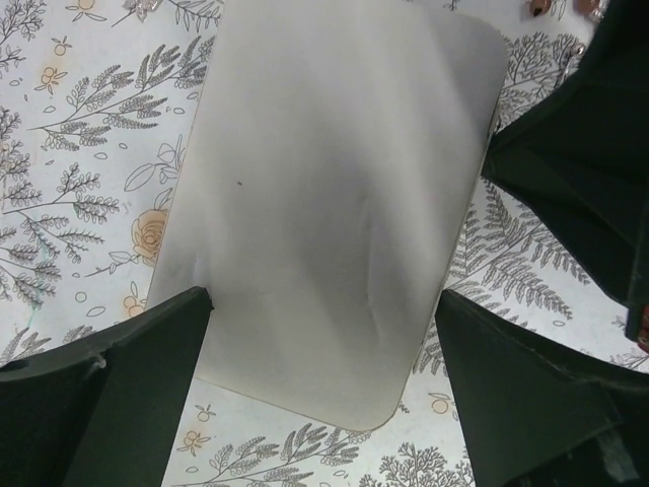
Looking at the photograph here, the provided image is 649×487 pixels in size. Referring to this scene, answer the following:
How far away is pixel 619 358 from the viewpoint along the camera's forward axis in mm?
180

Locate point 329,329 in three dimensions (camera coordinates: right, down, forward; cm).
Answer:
(0.1, 3.0, 14.8)

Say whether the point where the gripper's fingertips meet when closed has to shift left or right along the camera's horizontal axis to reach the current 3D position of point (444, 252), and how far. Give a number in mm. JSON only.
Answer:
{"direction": "right", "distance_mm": 46}

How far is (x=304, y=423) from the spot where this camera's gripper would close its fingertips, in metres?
0.086

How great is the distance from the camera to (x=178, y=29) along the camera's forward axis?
192mm

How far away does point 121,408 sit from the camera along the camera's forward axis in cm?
8.8

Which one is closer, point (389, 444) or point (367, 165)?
point (367, 165)

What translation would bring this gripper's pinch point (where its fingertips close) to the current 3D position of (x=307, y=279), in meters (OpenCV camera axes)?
(-0.003, -0.007, -0.002)

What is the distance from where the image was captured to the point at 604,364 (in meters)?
0.082

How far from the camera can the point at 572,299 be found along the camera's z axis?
0.180m

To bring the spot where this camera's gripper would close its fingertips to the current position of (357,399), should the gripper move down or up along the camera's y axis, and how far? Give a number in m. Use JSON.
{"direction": "down", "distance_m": 0.039}

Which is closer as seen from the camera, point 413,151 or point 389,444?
point 413,151

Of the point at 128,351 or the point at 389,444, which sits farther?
the point at 389,444

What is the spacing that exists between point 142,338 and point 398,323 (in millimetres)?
88

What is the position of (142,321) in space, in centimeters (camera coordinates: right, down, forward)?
(-5.0, 2.0, 10.7)

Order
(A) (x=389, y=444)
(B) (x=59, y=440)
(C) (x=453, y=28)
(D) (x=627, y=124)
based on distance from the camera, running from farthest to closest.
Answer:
(A) (x=389, y=444) → (C) (x=453, y=28) → (D) (x=627, y=124) → (B) (x=59, y=440)

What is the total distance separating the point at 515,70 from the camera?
0.177 meters

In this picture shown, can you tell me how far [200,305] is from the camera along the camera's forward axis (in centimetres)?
14.1

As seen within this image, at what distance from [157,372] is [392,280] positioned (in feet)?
0.272

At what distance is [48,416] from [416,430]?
0.550ft

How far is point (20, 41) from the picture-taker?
0.201m

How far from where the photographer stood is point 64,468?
73 millimetres

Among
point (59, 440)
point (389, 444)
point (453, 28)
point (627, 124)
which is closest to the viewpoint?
point (59, 440)

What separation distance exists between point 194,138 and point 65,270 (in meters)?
0.120

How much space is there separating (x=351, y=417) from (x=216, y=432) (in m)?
0.091

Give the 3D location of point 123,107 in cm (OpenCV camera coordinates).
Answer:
(-10.3, -7.2, 19.8)

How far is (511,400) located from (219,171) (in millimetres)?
119
